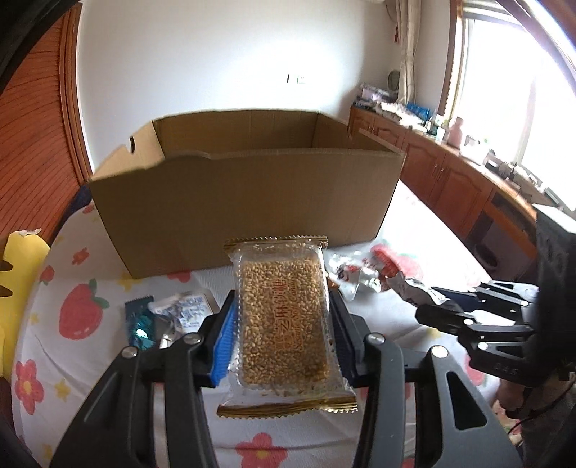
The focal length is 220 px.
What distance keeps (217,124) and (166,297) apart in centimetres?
28.1

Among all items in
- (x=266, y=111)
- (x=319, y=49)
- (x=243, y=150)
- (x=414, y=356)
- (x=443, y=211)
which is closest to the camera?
(x=414, y=356)

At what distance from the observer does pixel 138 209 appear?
14.8 cm

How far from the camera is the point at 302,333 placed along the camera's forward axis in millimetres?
97

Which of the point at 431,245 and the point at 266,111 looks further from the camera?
the point at 266,111

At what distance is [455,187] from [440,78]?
1.02 meters

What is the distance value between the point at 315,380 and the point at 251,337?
0.119 feet

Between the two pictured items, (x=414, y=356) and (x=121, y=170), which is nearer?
(x=414, y=356)

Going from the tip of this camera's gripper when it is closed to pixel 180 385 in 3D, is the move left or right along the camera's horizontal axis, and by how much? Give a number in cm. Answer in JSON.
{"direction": "left", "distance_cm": 3.2}

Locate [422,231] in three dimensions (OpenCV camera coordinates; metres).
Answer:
(0.221, -0.012, 0.310)

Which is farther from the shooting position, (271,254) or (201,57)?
(201,57)

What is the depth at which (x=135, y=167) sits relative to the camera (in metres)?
0.21

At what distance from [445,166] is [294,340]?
1.48 metres

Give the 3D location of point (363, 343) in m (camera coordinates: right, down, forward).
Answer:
(0.029, 0.040, 0.074)

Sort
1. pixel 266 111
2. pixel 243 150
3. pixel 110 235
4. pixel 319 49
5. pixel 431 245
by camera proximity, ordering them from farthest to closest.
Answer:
pixel 319 49, pixel 243 150, pixel 266 111, pixel 431 245, pixel 110 235

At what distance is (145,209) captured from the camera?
0.493 ft

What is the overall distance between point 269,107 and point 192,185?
186.7cm

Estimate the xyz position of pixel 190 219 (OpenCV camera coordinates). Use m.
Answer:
(-0.080, -0.016, 0.172)

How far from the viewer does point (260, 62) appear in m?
1.36

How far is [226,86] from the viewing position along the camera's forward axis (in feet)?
4.69

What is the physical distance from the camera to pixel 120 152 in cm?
17.5

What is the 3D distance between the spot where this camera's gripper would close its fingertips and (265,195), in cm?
8.8

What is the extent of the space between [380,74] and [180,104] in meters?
1.91

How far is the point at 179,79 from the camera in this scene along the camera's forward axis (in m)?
1.25

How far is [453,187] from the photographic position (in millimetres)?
1046

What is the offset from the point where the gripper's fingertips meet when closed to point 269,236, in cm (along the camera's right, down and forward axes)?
(-1.7, -3.7, 8.4)

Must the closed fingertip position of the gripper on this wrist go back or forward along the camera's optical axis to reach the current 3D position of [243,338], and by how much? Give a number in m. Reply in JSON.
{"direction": "back", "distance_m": 0.036}
